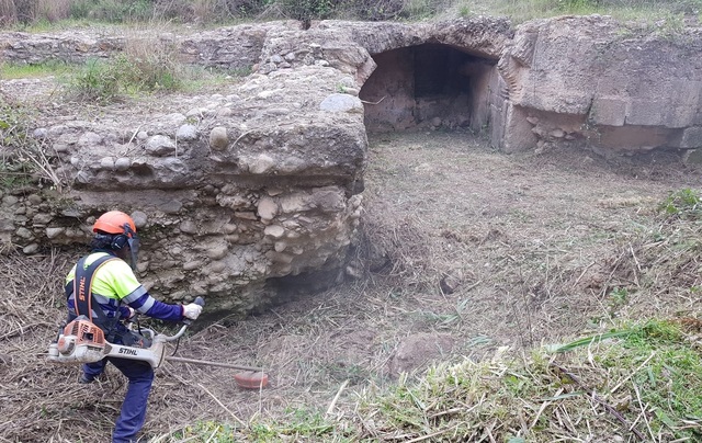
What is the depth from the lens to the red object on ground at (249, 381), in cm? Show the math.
Edges: (234, 379), (268, 379)
Actual size across the view ≈ 22.8 cm
Size in pixels = 268 − 234 = 34 px
Focal length ≈ 550 px
Distance from the camera = focal length × actual size ÷ size in pixels = 550 × 22.8 ÷ 34 = 368.8 cm
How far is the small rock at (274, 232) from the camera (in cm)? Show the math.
Edges: (263, 231), (285, 231)
Actual size across the view ≈ 15.8 cm
Size in pixels = 285 − 263 = 22 px
Distance from the camera = focal length × actual size ÷ size in pixels = 550 × 15.8 ÷ 22 = 395.0 cm
